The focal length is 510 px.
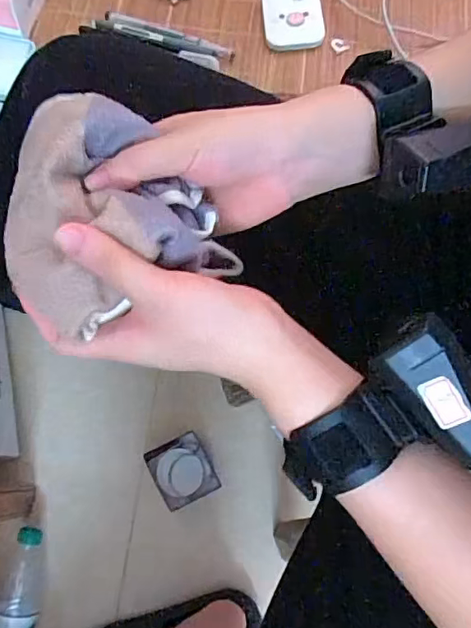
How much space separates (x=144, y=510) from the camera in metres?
0.76

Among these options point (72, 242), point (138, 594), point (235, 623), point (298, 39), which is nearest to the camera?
point (72, 242)

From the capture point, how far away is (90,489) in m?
0.75

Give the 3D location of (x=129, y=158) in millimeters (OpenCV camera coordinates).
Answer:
(-55, -80, 260)

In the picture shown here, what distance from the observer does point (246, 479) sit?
31.13 inches

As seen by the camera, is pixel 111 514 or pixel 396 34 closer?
pixel 396 34

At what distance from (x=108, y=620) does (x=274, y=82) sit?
0.71 m

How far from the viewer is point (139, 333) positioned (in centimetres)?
24.9

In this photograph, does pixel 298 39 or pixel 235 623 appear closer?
pixel 298 39

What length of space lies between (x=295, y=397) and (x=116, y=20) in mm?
489

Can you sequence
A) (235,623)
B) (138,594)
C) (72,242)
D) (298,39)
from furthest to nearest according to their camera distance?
(138,594)
(235,623)
(298,39)
(72,242)

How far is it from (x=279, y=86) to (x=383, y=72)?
296 mm

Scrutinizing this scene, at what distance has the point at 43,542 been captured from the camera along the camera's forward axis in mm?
705

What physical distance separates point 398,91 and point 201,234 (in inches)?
5.24

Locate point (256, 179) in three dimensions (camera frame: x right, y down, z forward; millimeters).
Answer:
(10, -73, 284)

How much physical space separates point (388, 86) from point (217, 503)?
2.124 ft

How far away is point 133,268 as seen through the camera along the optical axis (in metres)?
0.24

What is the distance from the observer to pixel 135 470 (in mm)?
773

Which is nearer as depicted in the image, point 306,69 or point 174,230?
point 174,230

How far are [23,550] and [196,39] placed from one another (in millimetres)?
694

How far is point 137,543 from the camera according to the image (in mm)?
739

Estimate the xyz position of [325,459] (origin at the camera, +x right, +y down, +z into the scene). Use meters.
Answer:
(0.041, 0.068, 0.246)

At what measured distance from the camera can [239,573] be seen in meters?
0.74
